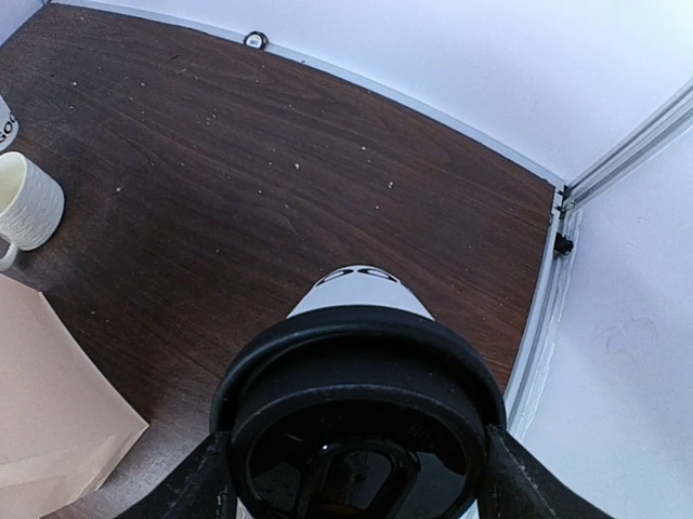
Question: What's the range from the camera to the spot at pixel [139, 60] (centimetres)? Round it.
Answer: roughly 45 centimetres

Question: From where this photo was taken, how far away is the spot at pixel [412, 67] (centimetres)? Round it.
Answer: roughly 45 centimetres

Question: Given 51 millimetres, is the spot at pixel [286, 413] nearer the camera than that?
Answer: nope

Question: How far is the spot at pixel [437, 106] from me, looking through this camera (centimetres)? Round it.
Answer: roughly 49 centimetres

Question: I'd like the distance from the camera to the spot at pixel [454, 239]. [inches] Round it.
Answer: roughly 17 inches

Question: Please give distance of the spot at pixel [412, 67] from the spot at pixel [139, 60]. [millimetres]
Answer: roughly 418 millimetres

